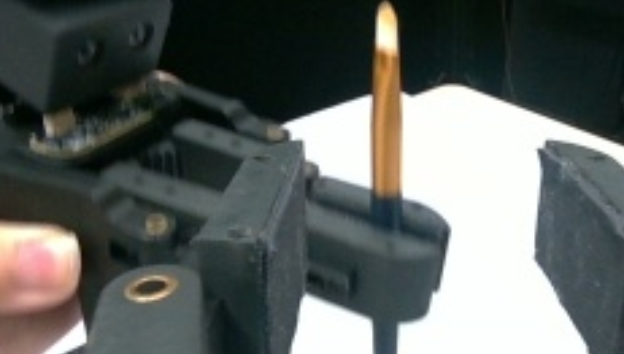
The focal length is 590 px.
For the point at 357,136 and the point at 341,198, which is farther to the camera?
the point at 357,136

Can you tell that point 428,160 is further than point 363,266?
Yes

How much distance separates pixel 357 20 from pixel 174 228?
3.832ft

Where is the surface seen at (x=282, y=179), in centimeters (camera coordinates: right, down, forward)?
(-0.4, 0.0, 8.9)

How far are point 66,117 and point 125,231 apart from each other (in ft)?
0.141

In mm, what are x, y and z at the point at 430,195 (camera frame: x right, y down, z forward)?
(103, 16, 500)

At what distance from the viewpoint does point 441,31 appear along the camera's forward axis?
138.7 cm

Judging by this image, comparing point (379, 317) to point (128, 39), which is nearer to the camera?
point (379, 317)

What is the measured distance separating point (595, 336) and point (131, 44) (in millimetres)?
142

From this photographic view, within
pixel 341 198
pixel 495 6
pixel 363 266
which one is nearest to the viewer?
pixel 363 266

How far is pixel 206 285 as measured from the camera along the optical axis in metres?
0.074

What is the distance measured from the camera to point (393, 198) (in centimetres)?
14.0

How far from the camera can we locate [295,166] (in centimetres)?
9.5

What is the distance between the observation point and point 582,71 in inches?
63.37

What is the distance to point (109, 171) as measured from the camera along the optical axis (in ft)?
0.529

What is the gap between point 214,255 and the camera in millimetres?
73

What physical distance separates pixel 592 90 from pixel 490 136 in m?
1.232

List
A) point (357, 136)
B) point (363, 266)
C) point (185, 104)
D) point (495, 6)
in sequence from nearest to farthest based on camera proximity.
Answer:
point (363, 266) → point (185, 104) → point (357, 136) → point (495, 6)

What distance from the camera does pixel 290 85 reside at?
1.208 m

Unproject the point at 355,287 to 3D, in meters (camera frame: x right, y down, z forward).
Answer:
(0.011, 0.026, 0.142)

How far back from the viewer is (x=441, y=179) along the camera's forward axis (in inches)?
20.52

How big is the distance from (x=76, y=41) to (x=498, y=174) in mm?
435

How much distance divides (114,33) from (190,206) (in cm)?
5.2
